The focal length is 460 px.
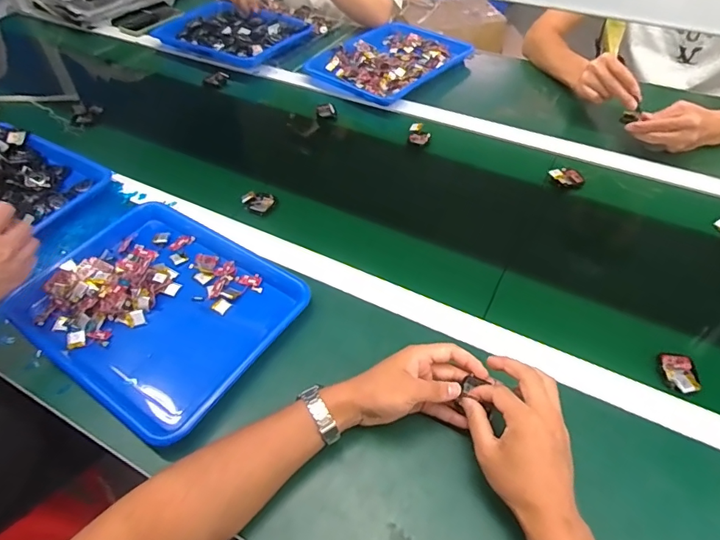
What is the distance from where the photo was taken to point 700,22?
0.274m

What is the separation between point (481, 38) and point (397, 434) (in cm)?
214.2

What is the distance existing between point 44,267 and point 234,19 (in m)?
0.756

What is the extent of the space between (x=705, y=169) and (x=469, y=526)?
726 millimetres

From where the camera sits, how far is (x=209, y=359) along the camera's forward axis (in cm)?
54.9

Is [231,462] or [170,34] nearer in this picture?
[231,462]

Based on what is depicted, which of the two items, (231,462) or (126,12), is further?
(126,12)

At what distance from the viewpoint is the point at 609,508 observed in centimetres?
45.1

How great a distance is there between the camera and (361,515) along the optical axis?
1.444 ft

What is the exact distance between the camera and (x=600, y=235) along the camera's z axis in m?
1.071

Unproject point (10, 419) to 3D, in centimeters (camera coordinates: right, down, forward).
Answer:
(-50.2, 21.4, 67.2)

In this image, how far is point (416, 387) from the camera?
44.4cm

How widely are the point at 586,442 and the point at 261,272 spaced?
43.9cm

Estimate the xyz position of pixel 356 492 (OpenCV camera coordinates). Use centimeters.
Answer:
(-0.3, 21.8, 45.1)

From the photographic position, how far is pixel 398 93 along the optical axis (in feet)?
2.925

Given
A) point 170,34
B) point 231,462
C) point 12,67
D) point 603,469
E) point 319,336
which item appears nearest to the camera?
point 231,462

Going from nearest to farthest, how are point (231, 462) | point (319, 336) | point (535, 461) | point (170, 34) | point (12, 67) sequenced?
1. point (535, 461)
2. point (231, 462)
3. point (319, 336)
4. point (170, 34)
5. point (12, 67)

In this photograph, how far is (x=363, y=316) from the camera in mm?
586

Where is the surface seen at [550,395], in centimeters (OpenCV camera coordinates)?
(17.3, 11.4, 41.8)

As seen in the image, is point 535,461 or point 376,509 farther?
point 376,509

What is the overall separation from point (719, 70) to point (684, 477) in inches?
33.97

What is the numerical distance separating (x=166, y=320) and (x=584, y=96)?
76.7cm

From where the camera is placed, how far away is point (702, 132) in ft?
2.385
